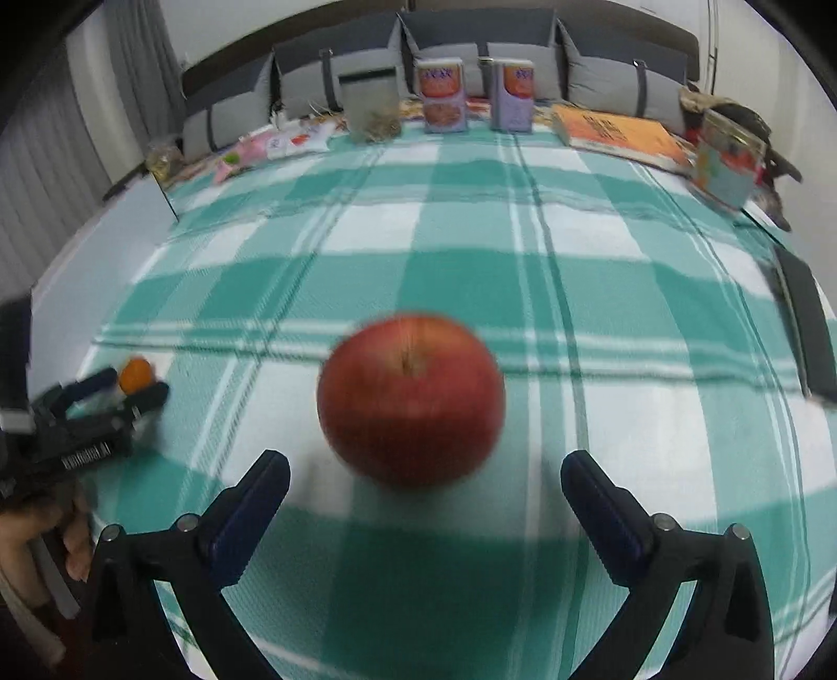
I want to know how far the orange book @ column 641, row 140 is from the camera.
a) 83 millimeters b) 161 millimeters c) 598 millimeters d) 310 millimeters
d)
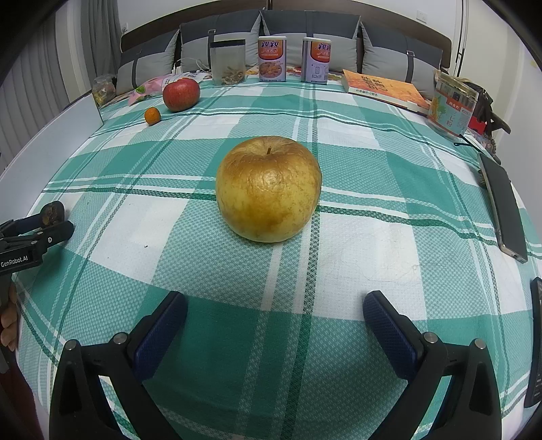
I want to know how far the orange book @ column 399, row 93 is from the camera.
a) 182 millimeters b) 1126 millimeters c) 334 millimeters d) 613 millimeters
c)
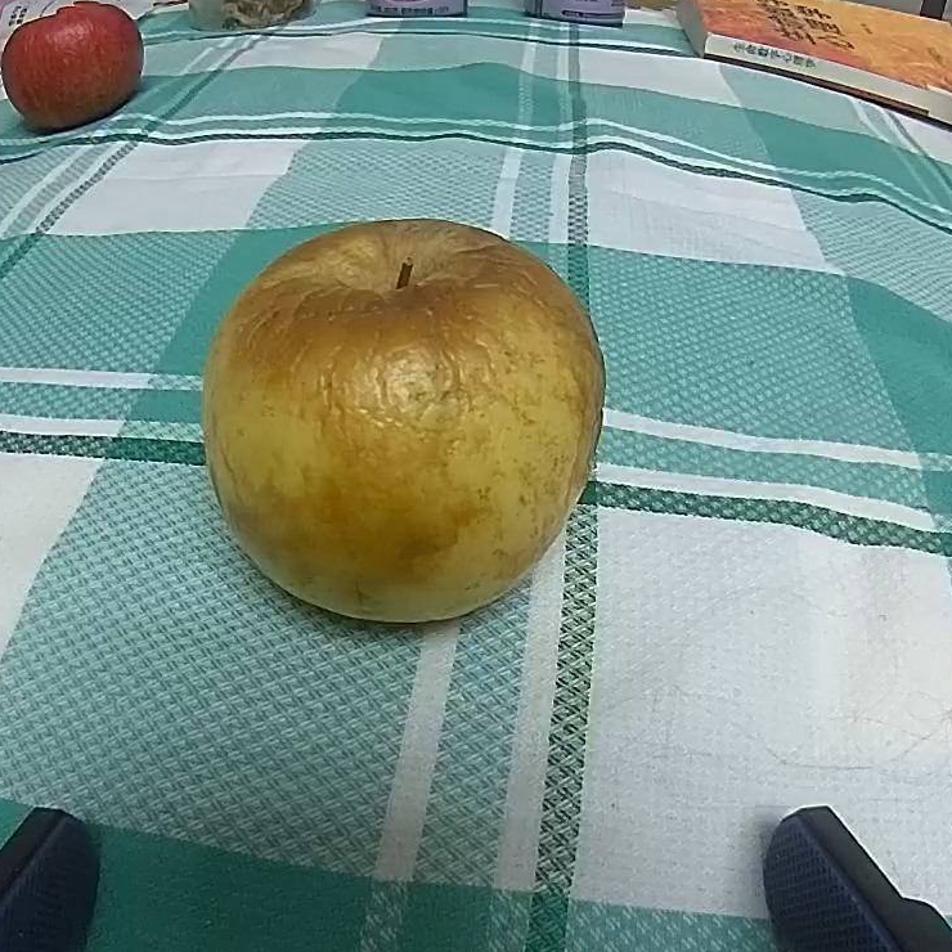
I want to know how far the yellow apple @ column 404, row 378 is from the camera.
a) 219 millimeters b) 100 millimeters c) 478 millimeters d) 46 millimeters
b)
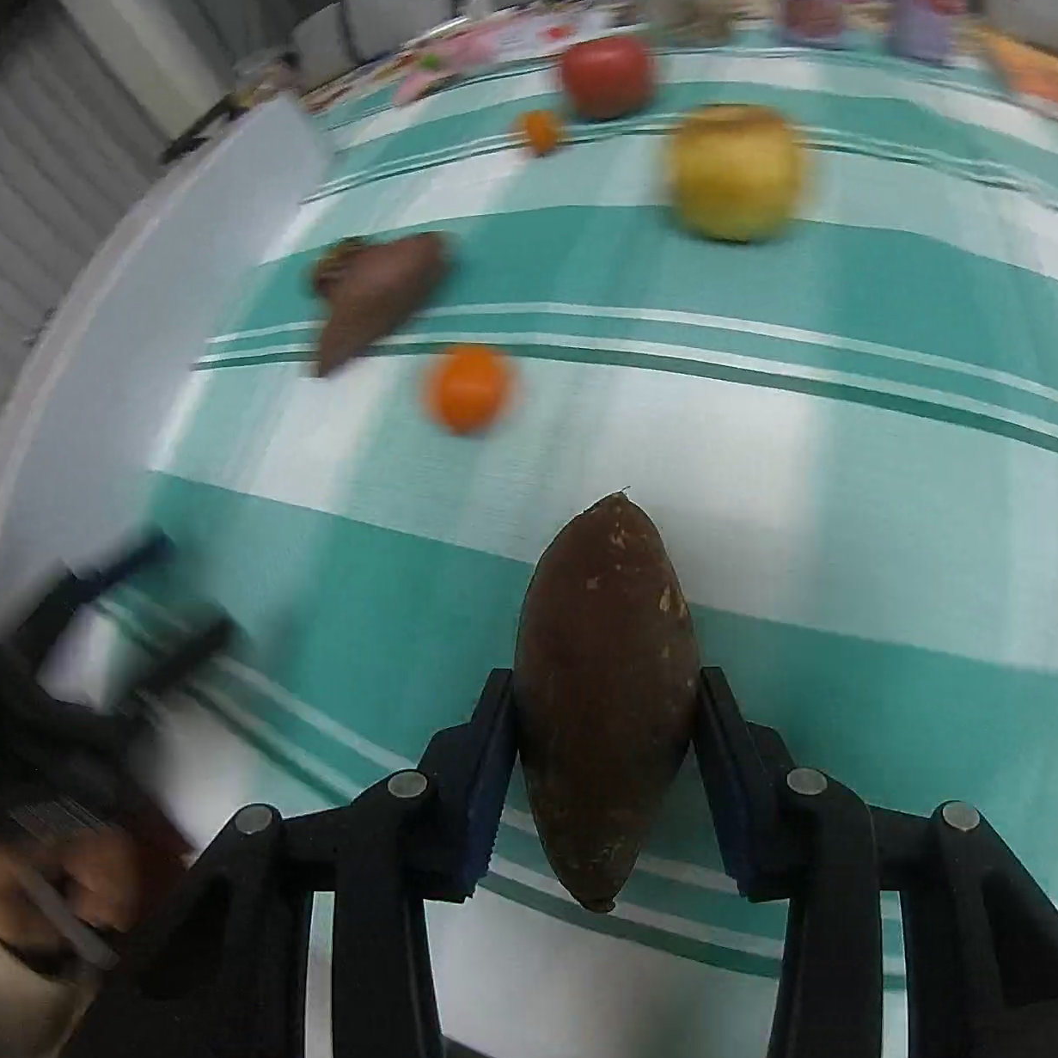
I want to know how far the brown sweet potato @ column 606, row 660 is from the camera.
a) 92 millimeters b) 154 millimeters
a)
